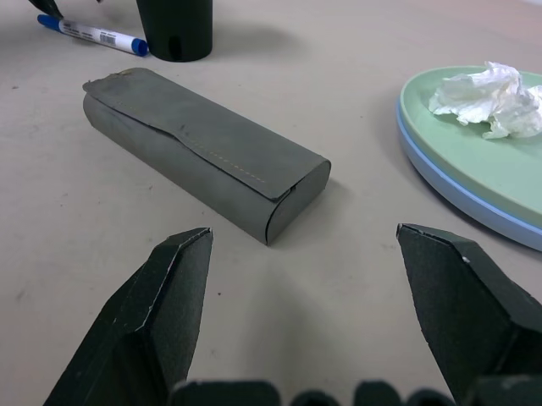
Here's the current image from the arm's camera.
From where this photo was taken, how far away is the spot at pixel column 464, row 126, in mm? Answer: 239 mm
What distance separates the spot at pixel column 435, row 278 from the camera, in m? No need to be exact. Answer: 0.08 m
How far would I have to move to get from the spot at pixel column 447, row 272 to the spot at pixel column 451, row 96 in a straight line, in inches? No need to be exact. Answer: 7 in
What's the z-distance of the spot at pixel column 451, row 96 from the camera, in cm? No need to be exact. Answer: 22 cm
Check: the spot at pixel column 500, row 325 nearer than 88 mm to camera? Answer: yes
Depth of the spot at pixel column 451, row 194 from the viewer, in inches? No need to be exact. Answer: 7 in
